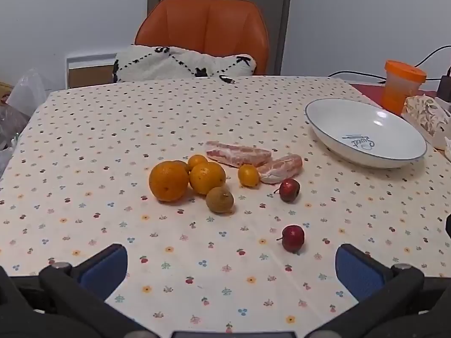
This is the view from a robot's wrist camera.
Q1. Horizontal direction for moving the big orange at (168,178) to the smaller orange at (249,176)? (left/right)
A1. Right

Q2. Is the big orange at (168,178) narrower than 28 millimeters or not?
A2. No

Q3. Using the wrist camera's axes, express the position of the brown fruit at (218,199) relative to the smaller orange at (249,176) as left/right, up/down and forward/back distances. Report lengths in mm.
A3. 33 millimeters left / 22 millimeters down / 46 millimeters back

